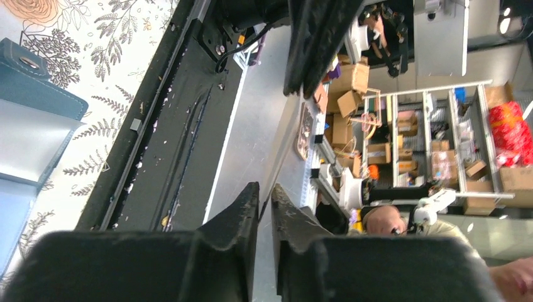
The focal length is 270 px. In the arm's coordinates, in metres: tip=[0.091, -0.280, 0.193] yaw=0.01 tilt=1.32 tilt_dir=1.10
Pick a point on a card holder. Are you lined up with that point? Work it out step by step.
Card holder: pixel (26, 88)
Spot straight below the gripper: (82, 190)
Error right in the image ≈ -0.057 m
Error up in the image ≈ 0.068 m
Image right, in the arm's axes = (cos(yaw), sin(yaw)) = (cos(0.01), sin(0.01)) = (1.000, 0.010)
Image up, in the arm's axes = (-sin(yaw), cos(yaw)) = (-0.010, 1.000)
Move = error right * image right + error up * image up = -0.057 * (1.000, 0.010) + 0.068 * (-0.010, 1.000) = (-0.058, 0.067) m
Target = tip + move = (0.091, -0.280) + (-0.058, 0.067) = (0.033, -0.213) m
Distance to move = sqrt((-0.058)^2 + 0.067^2) = 0.089 m
Lined up (within 0.02 m)? 0.089 >= 0.02, so no
